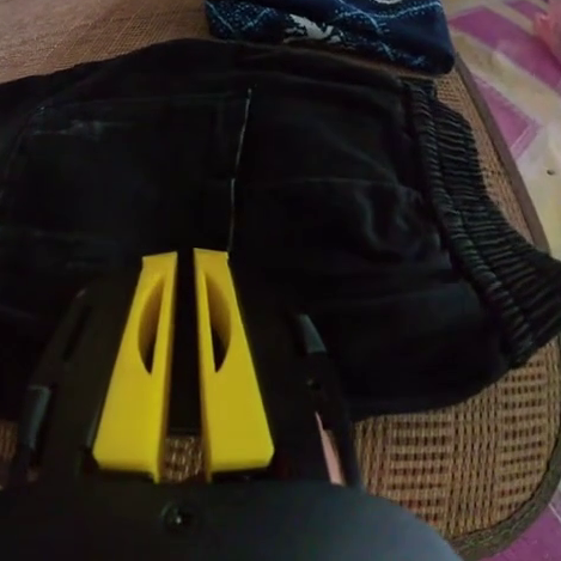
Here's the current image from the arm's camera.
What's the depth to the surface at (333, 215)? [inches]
8.7 in.
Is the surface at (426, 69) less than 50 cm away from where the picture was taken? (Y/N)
Y.
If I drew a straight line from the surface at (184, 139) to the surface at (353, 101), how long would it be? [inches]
5.8 in.
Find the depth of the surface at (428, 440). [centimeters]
19.8 cm.
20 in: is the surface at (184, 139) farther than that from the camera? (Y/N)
N.
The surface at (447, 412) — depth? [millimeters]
206 mm.
